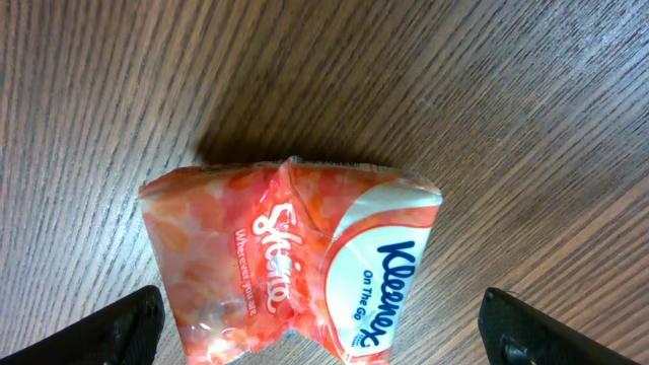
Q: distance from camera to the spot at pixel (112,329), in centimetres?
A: 7.2 centimetres.
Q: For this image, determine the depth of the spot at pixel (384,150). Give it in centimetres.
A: 9.9 centimetres.
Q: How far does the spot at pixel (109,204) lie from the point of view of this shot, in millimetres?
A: 111 millimetres.
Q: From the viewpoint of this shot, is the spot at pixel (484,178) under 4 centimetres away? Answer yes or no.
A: No.
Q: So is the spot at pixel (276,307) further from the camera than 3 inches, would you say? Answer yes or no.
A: Yes.
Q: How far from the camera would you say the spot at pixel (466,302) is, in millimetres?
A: 128 millimetres.
